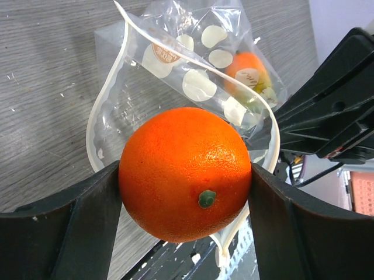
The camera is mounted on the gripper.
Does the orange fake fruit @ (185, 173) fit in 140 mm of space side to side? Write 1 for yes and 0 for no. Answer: 1
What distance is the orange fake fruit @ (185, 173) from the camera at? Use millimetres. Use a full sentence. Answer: Looking through the camera, the orange fake fruit @ (185, 173) is about 107 mm away.
